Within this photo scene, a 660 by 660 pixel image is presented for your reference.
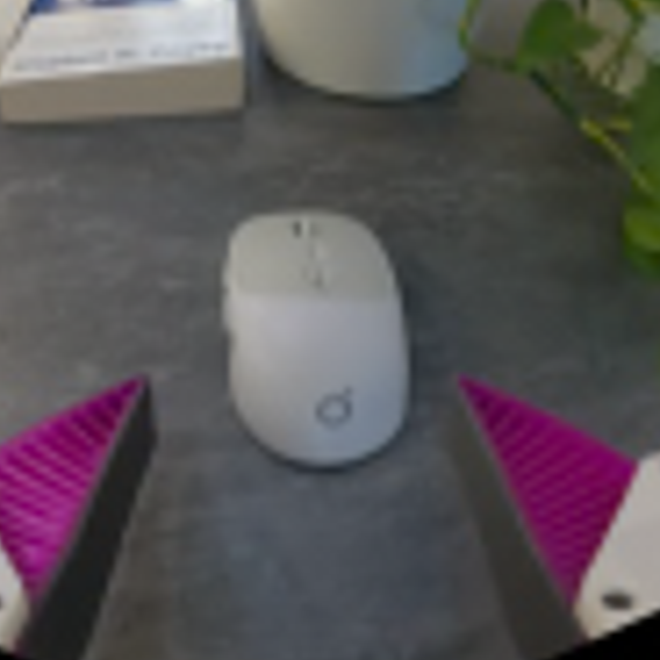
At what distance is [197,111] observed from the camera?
0.318m

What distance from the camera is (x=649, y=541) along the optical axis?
0.089 meters

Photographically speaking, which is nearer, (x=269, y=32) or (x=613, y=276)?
(x=613, y=276)

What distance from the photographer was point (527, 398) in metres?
0.237

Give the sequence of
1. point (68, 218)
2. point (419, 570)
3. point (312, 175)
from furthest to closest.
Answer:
point (312, 175) > point (68, 218) > point (419, 570)

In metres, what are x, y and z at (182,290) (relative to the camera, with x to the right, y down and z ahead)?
(-0.060, -0.015, 0.255)

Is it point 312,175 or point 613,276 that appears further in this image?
point 312,175

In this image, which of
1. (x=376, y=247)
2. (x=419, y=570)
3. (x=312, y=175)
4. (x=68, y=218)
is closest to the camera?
(x=419, y=570)

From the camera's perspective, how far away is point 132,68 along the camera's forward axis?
0.292m

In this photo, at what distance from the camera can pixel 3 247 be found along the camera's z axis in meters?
0.259

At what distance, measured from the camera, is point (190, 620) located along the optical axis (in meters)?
0.183

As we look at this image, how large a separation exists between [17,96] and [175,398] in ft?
0.638

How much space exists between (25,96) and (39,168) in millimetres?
45

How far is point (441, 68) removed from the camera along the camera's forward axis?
1.064 ft

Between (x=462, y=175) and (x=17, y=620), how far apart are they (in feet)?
0.930

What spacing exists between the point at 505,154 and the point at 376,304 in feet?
0.502

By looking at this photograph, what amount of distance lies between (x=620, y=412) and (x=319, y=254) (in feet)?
0.449

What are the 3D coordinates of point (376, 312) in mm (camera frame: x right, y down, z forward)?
(16, -6, 216)

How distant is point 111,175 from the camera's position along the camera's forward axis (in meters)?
0.289

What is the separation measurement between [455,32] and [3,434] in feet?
0.954

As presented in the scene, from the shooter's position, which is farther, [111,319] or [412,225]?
[412,225]

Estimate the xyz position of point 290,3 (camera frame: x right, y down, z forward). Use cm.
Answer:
(-1.9, -16.5, 28.9)

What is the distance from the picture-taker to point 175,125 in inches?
12.40
